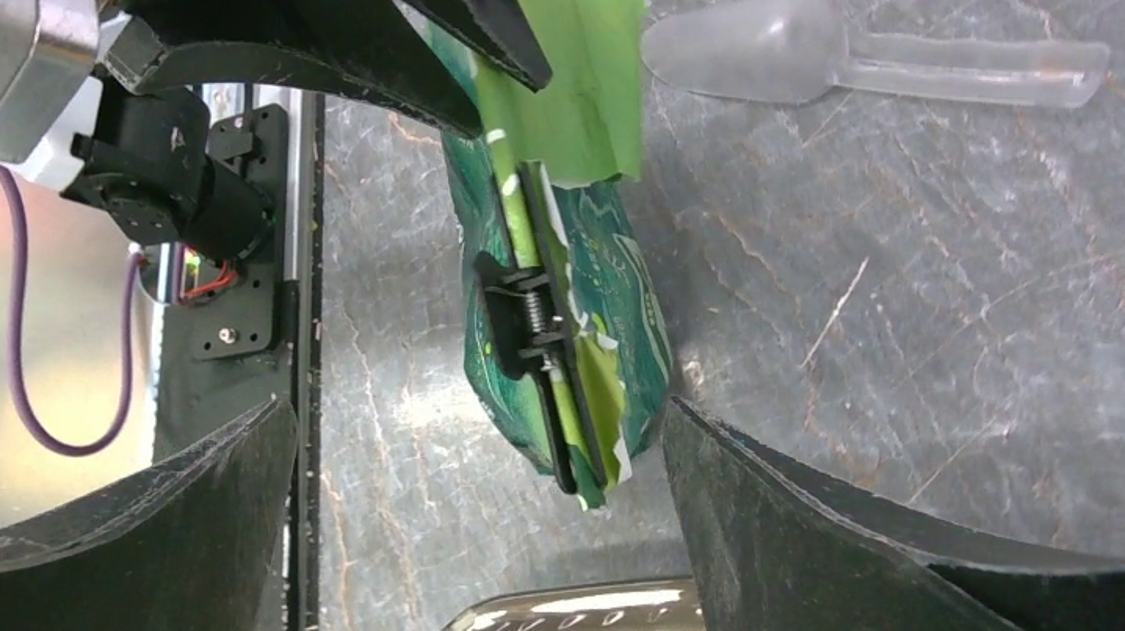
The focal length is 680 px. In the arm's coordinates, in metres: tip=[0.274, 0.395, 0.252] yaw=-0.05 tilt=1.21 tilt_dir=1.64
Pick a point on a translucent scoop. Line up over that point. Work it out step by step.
Translucent scoop: at (768, 49)
Where the gripper would land: (615, 496)
Gap right in the picture ~ 0.107 m
Gap up in the picture ~ 0.238 m
Picture right, in the arm's axes = (cos(yaw), sin(yaw)) = (cos(-0.05), sin(-0.05)) = (0.999, -0.050)
Picture up, in the arm's axes = (-sin(yaw), cos(yaw)) = (0.050, 0.999)
Move = gap right * picture right + gap up * picture up = 0.107 * (0.999, -0.050) + 0.238 * (0.050, 0.999) = (0.119, 0.232) m
Target = tip + move = (0.274, 0.395) + (0.119, 0.232) = (0.393, 0.627) m
Distance to move = sqrt(0.119**2 + 0.232**2) = 0.261 m
Lined up before the move (within 0.02 m)? 0.261 >= 0.02, so no
